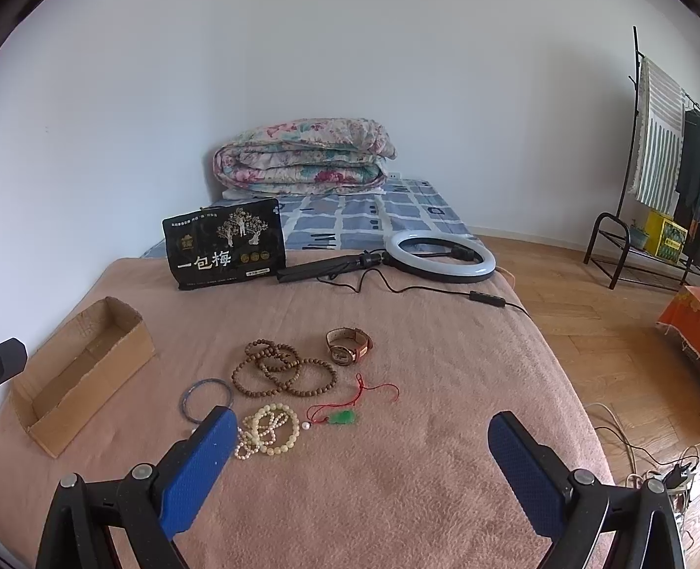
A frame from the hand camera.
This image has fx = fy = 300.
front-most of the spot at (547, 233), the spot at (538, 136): The spot at (538, 136).
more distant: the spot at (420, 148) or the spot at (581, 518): The spot at (420, 148).
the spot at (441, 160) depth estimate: 155cm.
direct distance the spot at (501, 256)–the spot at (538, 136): 80cm.
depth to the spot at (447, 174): 159cm.
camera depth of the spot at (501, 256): 150cm.
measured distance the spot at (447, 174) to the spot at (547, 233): 80cm.
